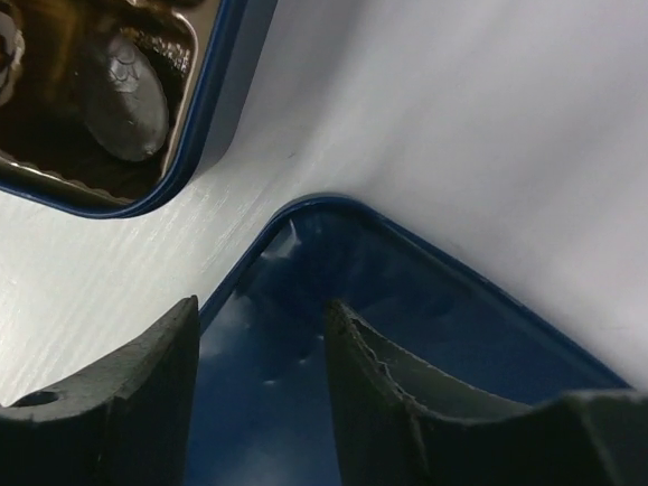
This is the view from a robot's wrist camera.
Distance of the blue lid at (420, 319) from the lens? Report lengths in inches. Its depth is about 6.7 inches.
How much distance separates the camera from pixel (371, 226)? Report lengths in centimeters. Close to 15.9 centimeters.
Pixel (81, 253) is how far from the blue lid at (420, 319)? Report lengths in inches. Best guess: 4.7 inches.
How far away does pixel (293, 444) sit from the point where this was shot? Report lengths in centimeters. Around 18.6 centimeters.
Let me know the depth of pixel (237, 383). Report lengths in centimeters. It's 17.6 centimeters away.
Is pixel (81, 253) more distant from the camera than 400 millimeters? no
